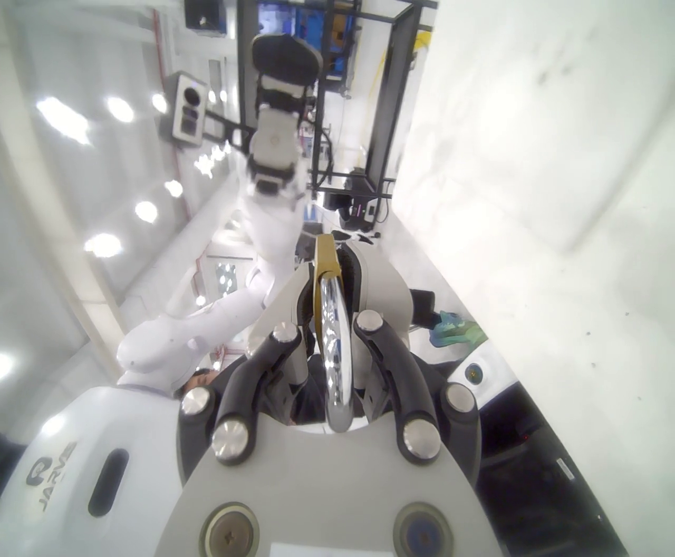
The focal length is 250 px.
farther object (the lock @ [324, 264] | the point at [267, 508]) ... the lock @ [324, 264]
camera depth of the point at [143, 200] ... 14 ft
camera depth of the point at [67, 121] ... 10 ft
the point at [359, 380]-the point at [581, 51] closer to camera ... the point at [359, 380]
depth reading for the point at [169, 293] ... 15 ft
